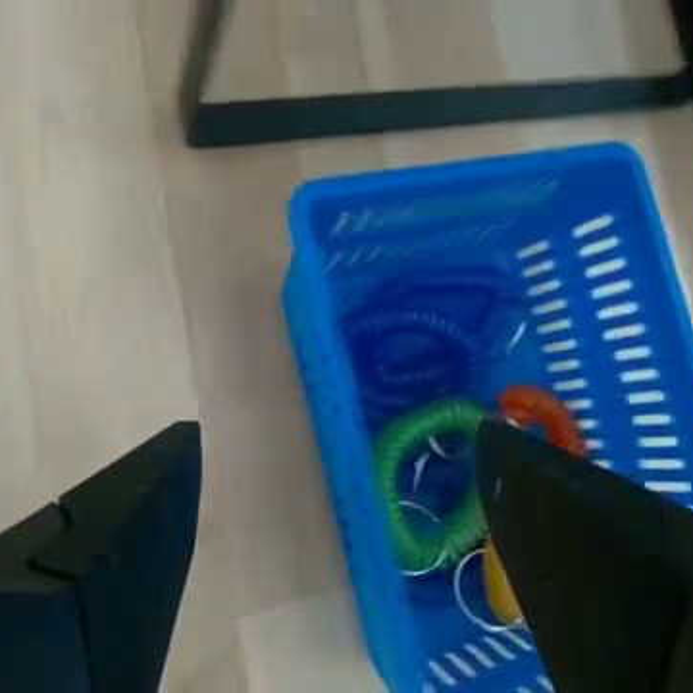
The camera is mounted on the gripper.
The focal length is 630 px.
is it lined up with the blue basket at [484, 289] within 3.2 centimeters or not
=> Nope.
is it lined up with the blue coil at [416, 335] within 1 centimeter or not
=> Nope.
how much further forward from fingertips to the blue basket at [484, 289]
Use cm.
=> The blue basket at [484, 289] is 11.2 centimeters ahead.
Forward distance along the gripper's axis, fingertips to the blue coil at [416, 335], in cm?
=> The blue coil at [416, 335] is 9.3 centimeters ahead.
